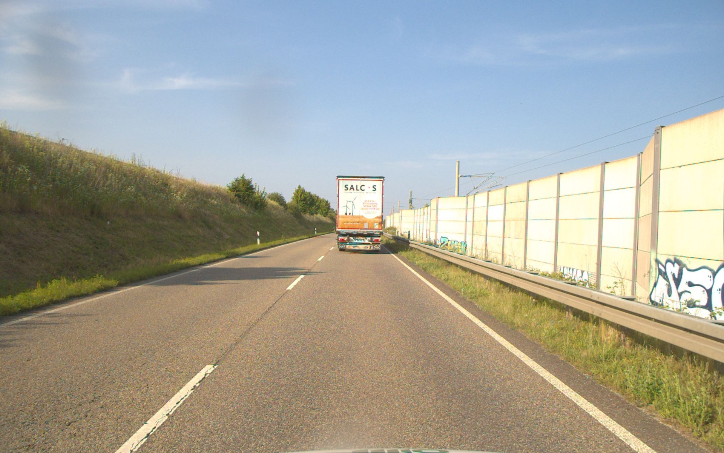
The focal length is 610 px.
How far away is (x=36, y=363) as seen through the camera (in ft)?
21.7

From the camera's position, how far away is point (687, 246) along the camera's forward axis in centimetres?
1393

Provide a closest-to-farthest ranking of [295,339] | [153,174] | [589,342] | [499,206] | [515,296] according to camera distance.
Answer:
[589,342]
[295,339]
[515,296]
[499,206]
[153,174]

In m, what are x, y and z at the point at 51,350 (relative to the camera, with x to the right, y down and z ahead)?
(-3.83, 1.47, 7.36)

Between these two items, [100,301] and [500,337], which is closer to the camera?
[500,337]

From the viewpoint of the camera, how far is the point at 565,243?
27096 millimetres

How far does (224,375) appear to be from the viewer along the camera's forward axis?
6245mm

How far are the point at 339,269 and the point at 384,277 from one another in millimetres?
3545

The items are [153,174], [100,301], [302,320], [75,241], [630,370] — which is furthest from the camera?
[153,174]

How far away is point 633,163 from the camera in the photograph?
68.7ft

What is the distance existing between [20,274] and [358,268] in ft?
35.0

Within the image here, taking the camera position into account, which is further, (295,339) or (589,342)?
(295,339)

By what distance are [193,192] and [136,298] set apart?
132ft

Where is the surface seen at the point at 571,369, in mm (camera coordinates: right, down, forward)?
(2249, 1537, 6710)

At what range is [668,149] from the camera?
1493 centimetres

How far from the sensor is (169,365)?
6.69 meters

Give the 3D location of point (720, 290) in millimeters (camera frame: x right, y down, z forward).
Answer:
(7303, 1341, 12630)

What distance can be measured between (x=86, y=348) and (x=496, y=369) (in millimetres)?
4943

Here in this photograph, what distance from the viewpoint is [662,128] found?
1520 cm

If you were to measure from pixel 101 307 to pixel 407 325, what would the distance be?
577 cm

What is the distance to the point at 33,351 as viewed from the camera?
23.9 feet

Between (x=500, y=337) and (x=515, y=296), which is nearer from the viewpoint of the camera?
(x=500, y=337)

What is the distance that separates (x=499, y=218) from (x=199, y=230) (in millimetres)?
19307
